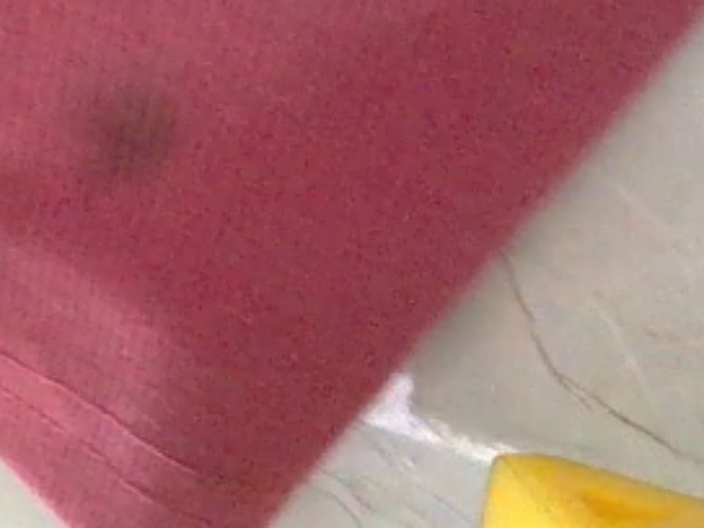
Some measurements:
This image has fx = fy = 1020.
camera depth of the surface at (179, 368) (cm)	12.5
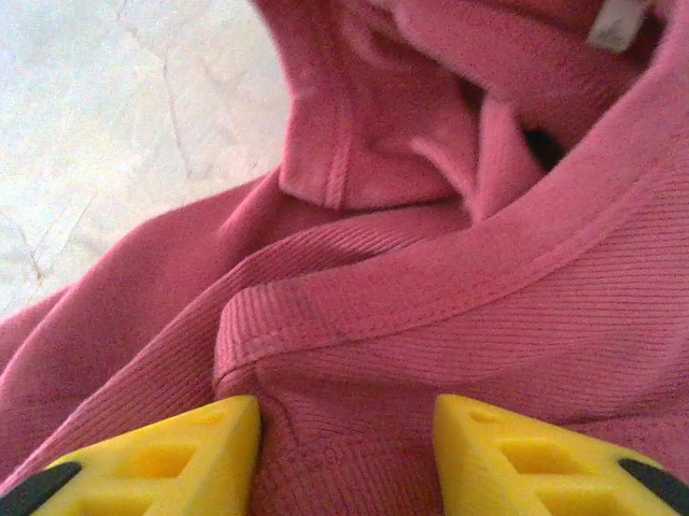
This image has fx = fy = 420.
camera depth of the surface at (197, 396) (cm)	9.4
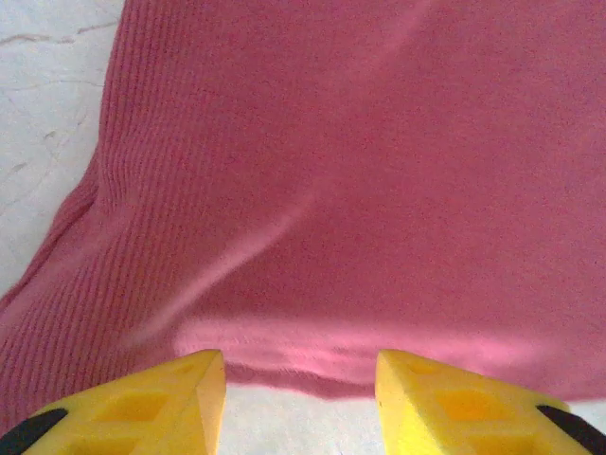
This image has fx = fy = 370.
camera depth of the surface at (329, 434) (cm)	15.9
